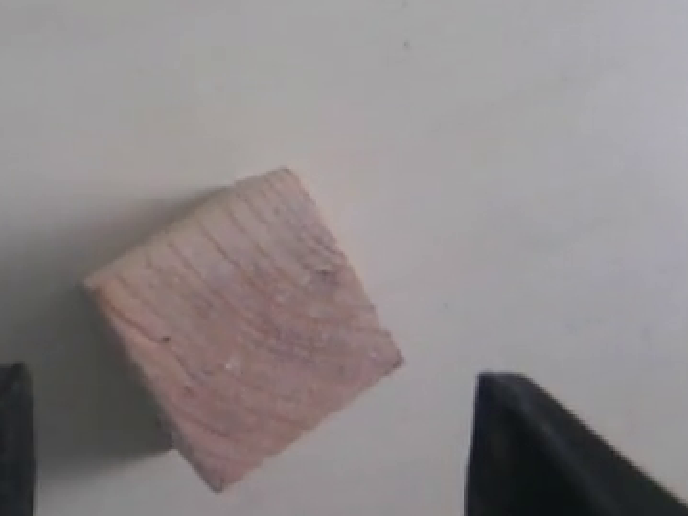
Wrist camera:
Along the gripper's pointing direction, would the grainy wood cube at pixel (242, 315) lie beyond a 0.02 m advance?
yes
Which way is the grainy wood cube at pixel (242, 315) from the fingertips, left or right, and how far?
left by 0.004 m
